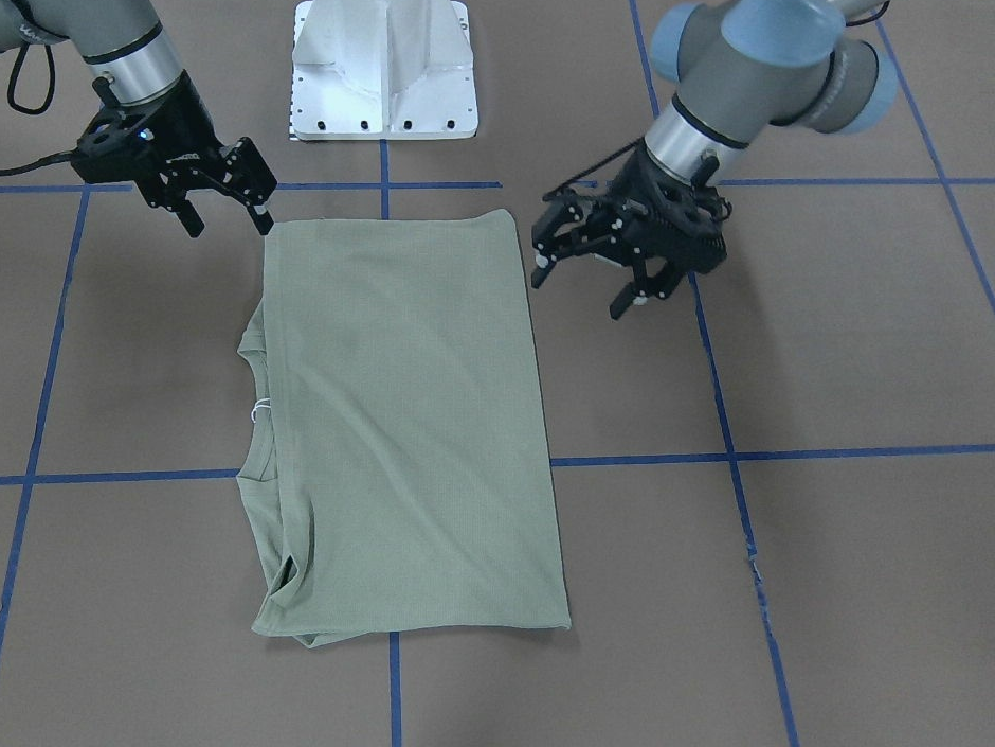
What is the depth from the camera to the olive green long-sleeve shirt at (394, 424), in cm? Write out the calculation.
Actual size ≈ 35.0 cm
Opposite edges: (244, 436), (544, 413)
Size in pixels = √((544 − 244)² + (436 − 413)²) = 301 px
Focal length ≈ 730 px
Depth = focal length × actual size / size in pixels = 730 × 35.0 / 301 = 84.9 cm
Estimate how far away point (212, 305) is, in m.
0.912
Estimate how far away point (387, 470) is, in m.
0.815
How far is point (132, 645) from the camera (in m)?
0.746
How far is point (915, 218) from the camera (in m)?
1.016
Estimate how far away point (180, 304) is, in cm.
91.5
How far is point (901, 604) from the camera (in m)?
0.794
